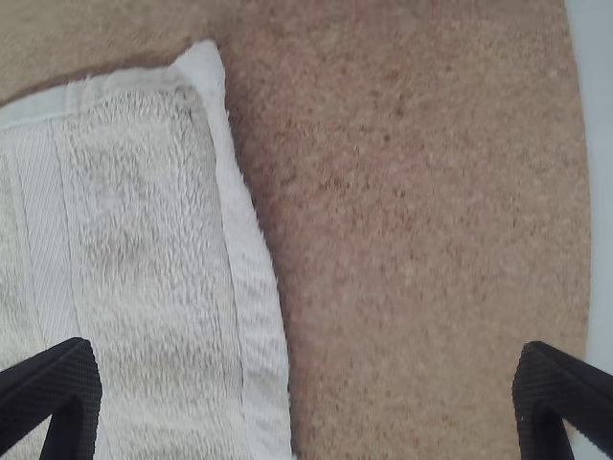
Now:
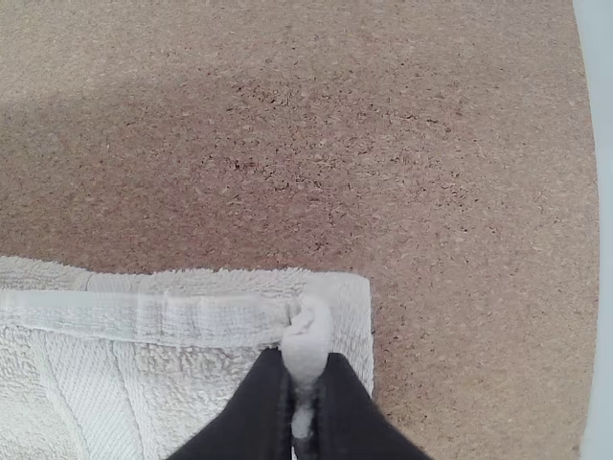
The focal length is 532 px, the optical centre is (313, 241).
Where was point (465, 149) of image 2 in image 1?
[411, 160]
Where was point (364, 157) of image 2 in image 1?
[288, 189]
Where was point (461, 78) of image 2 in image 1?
[400, 68]
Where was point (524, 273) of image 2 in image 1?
[492, 298]
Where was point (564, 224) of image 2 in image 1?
[544, 235]
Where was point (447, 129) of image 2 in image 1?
[386, 139]
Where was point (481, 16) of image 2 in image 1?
out of view
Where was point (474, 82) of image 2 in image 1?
[419, 72]
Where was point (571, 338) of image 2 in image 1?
hidden
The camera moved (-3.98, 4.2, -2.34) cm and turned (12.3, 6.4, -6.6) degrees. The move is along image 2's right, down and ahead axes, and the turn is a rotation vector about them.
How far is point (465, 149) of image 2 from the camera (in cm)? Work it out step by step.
In image 1: (411, 160)
Lens distortion: too large to triangulate
Depth by eye ~ 16.9 cm
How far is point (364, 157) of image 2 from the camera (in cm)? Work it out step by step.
In image 1: (288, 189)
Lens distortion: small
Without the rotation = (288, 189) rotated by (-12.3, -6.4, 6.6) degrees = (227, 298)
Shift in y = 298 - 157 = 141 px
Pixels from centre = 298 - 241 = 57 px
Depth = (focal length * move down - pixels from centre * move ahead) / shift = (532 * 4.2 - 57 * (-2.34)) / 141 = (2234.4 - (-133.38)) / 141 = 2367.78 / 141 = 16.8 cm
